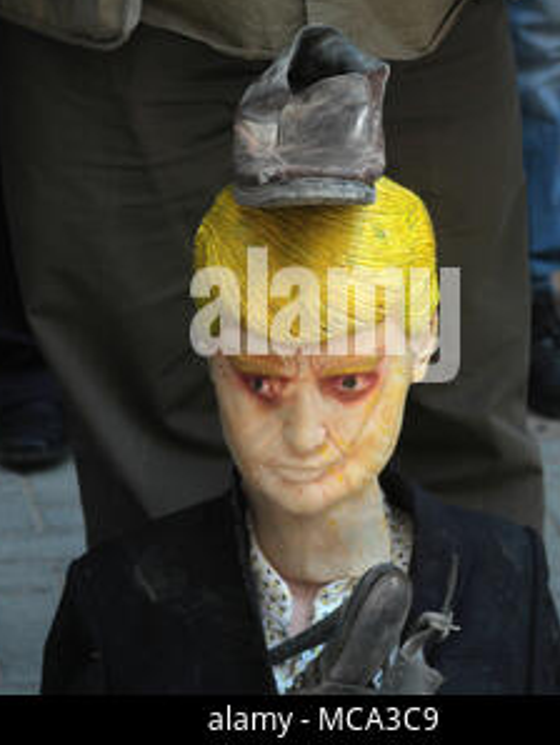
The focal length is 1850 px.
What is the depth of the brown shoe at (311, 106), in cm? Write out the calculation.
Edges: (310, 25), (310, 206)
Real size across the view ≈ 17.6 cm
Size in pixels = 206 − 25 = 181 px
Distance = focal length × real size / size in pixels = 1850 × 17.6 / 181 = 179.9 cm
